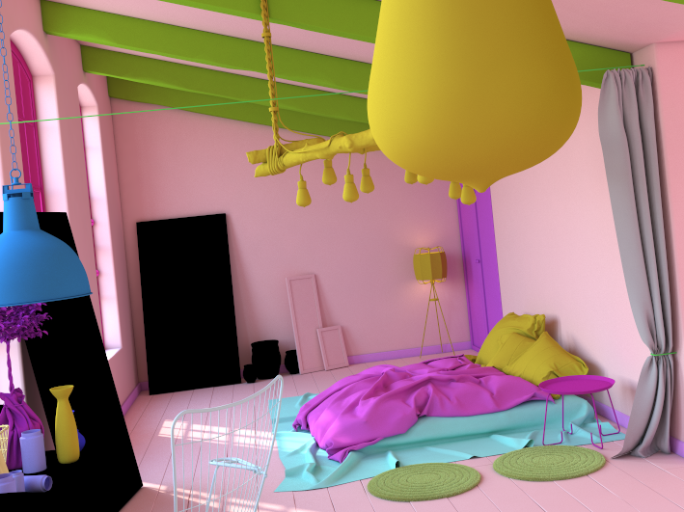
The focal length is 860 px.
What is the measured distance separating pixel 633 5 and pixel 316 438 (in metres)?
4.42

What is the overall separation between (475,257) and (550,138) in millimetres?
10977

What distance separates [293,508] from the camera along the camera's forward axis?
5.92 metres

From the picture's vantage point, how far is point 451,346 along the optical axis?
11.3m

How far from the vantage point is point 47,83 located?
312 inches

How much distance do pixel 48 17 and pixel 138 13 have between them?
81 centimetres

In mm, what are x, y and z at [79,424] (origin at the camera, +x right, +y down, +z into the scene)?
(-1800, 1158, 6046)

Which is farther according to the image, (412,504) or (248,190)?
(248,190)

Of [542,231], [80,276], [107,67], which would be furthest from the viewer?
[107,67]

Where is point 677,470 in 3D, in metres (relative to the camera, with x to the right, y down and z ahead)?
(2.29, 1.46, 5.77)

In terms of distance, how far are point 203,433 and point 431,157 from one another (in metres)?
8.44

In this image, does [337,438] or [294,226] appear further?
[294,226]

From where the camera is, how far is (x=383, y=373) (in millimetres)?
8327

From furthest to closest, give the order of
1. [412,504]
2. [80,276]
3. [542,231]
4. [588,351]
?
[542,231] > [588,351] > [412,504] > [80,276]

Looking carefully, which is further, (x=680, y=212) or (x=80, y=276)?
(x=680, y=212)

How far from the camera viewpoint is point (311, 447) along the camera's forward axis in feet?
23.9

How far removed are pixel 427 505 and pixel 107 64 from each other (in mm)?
6164

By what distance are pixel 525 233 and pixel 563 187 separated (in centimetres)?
131

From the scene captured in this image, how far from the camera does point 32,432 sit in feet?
14.7

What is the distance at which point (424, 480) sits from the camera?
610 cm

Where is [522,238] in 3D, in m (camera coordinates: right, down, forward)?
(1.94, -0.19, 9.12)

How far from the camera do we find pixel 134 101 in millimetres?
11294

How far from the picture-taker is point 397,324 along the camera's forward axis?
1174 centimetres
